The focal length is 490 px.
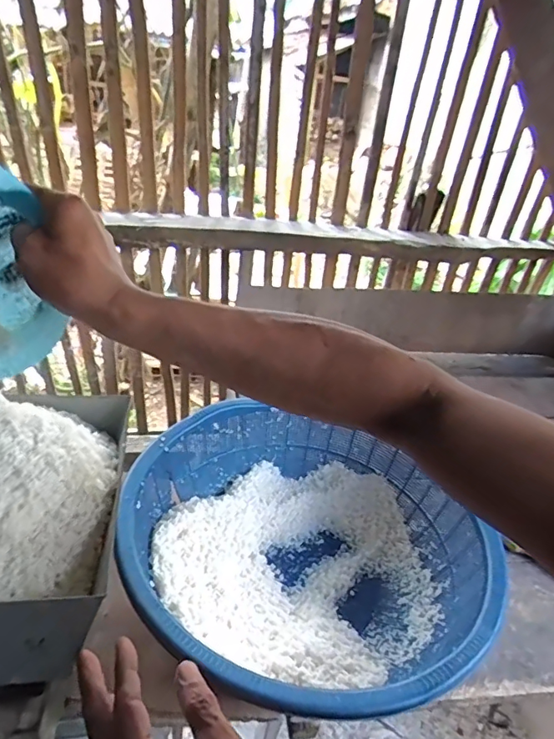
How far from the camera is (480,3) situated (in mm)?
967

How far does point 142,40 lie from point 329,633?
3.357 ft

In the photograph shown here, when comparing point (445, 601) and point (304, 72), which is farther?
point (304, 72)

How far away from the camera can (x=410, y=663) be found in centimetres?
52.1

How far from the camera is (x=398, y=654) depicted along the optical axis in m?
0.544

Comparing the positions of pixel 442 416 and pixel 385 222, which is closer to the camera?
pixel 442 416

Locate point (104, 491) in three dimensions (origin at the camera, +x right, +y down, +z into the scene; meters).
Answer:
(-0.145, 0.103, 0.409)

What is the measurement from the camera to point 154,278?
1.168 m

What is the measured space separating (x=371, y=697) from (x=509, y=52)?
1.169 metres

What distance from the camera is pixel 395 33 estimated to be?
3.269 ft

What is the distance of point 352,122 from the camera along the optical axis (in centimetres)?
100.3

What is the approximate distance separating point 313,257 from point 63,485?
2.891 feet

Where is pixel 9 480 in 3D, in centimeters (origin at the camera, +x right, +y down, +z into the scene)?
(-20.4, 8.4, 36.9)

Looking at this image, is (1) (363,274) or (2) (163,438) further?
(1) (363,274)

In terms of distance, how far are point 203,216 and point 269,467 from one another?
1.942 feet

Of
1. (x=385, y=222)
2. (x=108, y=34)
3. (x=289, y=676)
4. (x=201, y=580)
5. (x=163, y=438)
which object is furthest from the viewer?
(x=385, y=222)

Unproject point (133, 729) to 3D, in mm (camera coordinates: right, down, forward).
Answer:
(-87, 218, 294)

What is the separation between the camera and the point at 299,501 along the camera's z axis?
722 millimetres

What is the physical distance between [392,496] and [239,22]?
4.074 feet

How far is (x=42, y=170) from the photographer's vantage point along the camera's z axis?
976 mm

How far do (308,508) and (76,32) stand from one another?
92.8 cm

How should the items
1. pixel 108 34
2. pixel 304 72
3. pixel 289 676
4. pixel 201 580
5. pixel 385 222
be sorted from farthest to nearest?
pixel 385 222
pixel 304 72
pixel 108 34
pixel 201 580
pixel 289 676

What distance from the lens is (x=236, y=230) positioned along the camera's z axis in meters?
1.020
